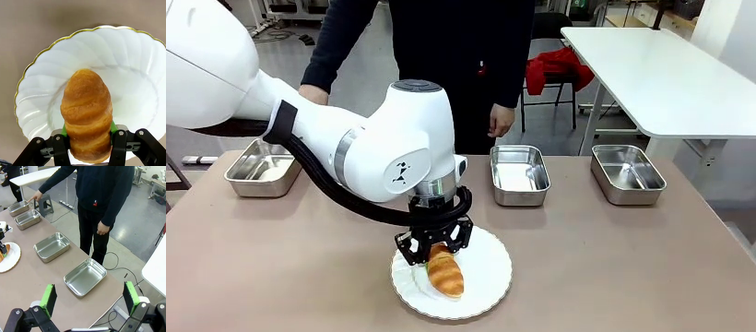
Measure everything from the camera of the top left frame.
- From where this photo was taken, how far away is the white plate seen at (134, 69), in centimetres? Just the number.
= 11.3
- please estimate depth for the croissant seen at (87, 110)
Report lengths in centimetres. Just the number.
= 9.5
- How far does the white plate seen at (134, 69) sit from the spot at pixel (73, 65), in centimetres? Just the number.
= 5.7
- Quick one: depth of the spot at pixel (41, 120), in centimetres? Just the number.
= 13.9
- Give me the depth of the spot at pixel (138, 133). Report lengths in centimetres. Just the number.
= 9.5
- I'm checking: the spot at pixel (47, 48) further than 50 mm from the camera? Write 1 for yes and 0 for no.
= 1
